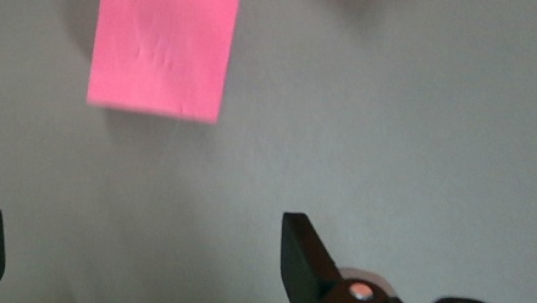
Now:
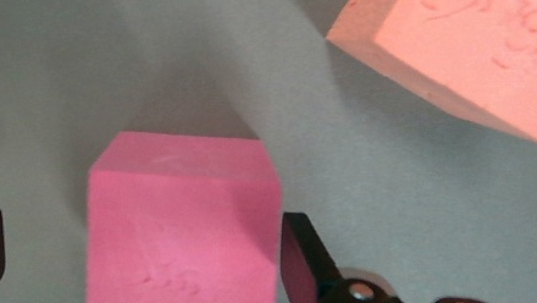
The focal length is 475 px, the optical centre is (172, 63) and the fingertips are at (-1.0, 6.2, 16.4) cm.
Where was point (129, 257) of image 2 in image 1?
[126, 38]
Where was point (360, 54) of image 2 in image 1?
out of view
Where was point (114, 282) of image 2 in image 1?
[112, 55]
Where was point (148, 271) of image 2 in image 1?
[138, 49]
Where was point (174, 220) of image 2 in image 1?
[161, 14]
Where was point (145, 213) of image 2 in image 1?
[140, 8]
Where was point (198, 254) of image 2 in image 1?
[175, 40]
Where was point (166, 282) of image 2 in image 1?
[151, 57]
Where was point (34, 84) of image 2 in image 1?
out of view
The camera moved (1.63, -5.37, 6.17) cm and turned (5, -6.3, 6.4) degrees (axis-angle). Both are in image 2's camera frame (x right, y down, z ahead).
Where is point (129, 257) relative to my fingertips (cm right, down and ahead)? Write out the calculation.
In image 1: (126, 38)
Lens distortion: small
With the camera's turn undone = (126, 38) rotated by (-5, 6.3, -6.4) degrees = (178, 82)
Shift in y = 82 - 257 = -175 px
Pixels from centre = 82 - 63 = 19 px
Depth = (focal length * move down - pixels from centre * move ahead) / shift = (475 * (-5.37) - 19 * 6.17) / (-175) = (-2550.75 - 117.23) / (-175) = -2667.98 / (-175) = 15.2 cm
Right of the camera = (x - centre x) * depth / focal length = (129 - 172) * 15.2 / 475 = -1.4 cm
Down from the camera = (y - centre y) * depth / focal length = (257 - 63) * 15.2 / 475 = 6.2 cm
From the fingertips = (right, down, depth) - fingertips = (-1.4, 6.2, 15.2) - (-1.0, 6.2, 16.4) = (-0.4, 0.0, -1.2) cm
Is that point where the fingertips would close? yes
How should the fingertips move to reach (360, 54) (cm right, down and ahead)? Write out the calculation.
In image 1: out of view, so can't triangulate
Estimated depth: about 18.1 cm
Right of the camera = (x - centre x) * depth / focal length = (360 - 172) * 18.1 / 475 = 7.2 cm
Down from the camera = (y - centre y) * depth / focal length = (54 - 63) * 18.1 / 475 = -0.3 cm
From the fingertips = (right, down, depth) - fingertips = (7.2, -0.3, 18.1) - (-1.0, 6.2, 16.4) = (8.2, -6.5, 1.7) cm
Is that point where the fingertips would close? no
